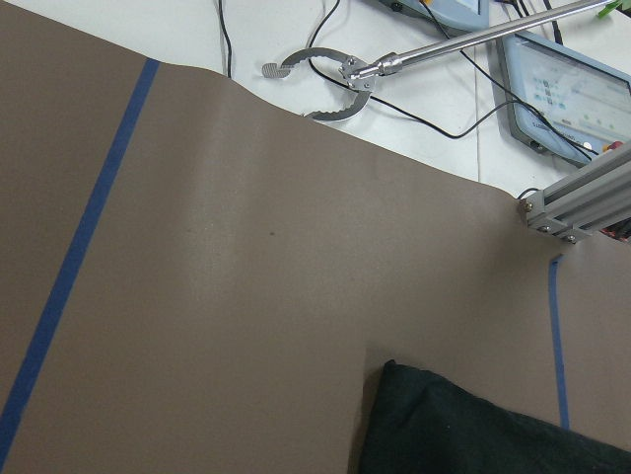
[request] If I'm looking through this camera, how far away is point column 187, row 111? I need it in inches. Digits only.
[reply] 13.9
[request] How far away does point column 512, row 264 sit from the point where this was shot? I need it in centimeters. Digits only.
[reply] 42.9
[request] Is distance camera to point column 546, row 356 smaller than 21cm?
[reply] No
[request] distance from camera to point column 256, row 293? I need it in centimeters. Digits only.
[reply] 32.3
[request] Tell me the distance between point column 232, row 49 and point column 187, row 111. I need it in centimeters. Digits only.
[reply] 21.6
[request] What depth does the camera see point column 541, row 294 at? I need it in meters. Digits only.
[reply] 0.430
